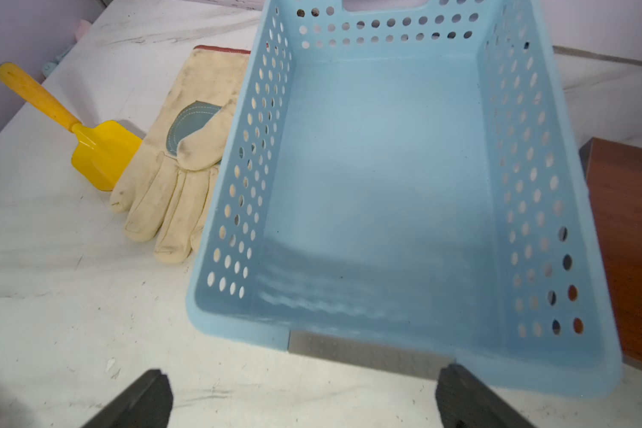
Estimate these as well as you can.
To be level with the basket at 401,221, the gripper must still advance 16 cm.
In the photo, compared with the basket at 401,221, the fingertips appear lower.
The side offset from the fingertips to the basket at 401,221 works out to 8 cm to the right.
